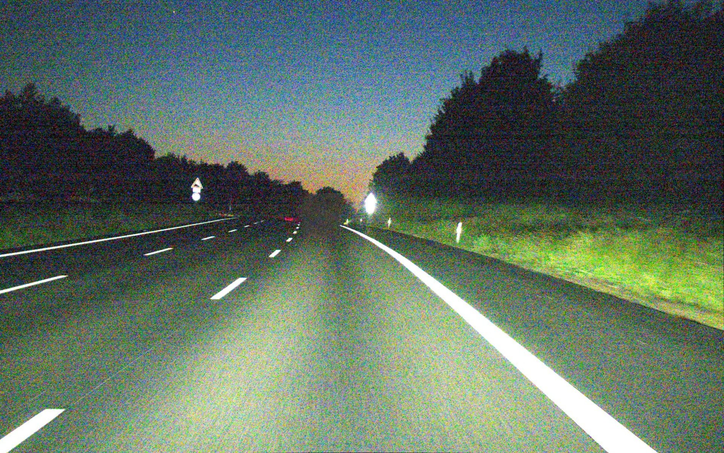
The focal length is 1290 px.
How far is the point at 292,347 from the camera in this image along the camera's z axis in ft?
45.6

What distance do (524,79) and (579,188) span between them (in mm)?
31084

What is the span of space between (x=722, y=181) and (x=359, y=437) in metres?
21.8

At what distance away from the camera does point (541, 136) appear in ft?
241

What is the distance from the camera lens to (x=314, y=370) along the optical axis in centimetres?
1203

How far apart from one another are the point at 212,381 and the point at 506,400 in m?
2.63

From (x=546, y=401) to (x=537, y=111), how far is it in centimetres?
6367

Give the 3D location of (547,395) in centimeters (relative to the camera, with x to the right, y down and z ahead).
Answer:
(153, 141, 1057)

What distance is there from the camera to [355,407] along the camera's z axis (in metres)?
9.82

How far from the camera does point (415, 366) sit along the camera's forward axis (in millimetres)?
12531

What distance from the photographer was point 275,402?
1006cm

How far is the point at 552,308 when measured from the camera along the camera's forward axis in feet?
63.8

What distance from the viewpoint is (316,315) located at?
18204mm

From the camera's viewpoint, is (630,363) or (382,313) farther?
(382,313)

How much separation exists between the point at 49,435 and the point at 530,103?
70.6m

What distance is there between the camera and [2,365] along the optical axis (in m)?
12.2

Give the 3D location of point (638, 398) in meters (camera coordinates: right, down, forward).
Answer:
(2.27, 1.42, 10.49)

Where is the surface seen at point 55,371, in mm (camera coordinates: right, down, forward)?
(-2780, 1355, 11826)

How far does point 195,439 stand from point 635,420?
3172 millimetres

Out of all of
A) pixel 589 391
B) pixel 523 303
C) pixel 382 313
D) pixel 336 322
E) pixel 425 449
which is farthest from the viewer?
pixel 523 303

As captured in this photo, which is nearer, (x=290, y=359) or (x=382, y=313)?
(x=290, y=359)

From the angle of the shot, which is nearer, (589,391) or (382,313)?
(589,391)

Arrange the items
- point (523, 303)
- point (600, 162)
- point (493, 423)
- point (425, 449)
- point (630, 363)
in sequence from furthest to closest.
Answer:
point (600, 162), point (523, 303), point (630, 363), point (493, 423), point (425, 449)
